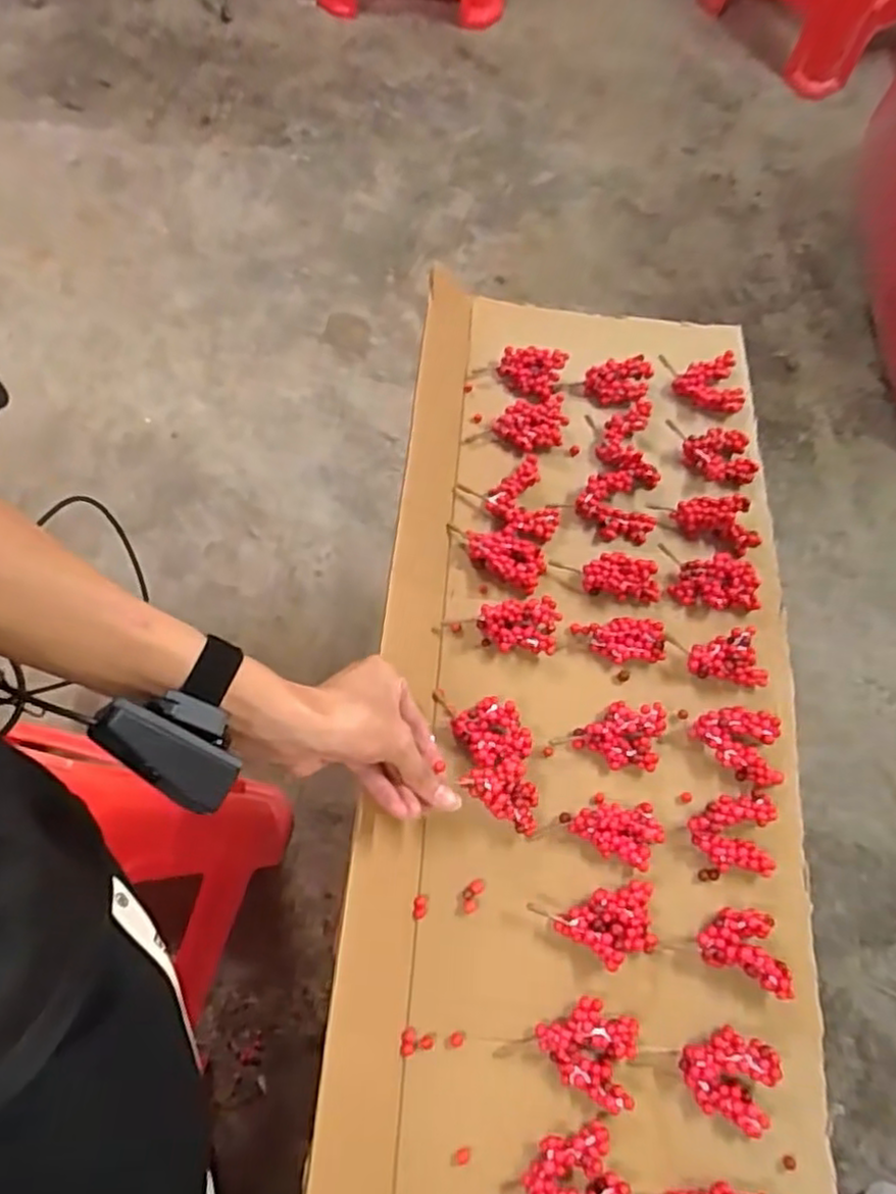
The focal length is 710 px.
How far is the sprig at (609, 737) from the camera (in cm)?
52.3
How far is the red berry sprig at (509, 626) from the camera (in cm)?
54.7
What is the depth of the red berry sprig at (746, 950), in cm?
47.2
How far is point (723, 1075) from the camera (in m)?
0.436
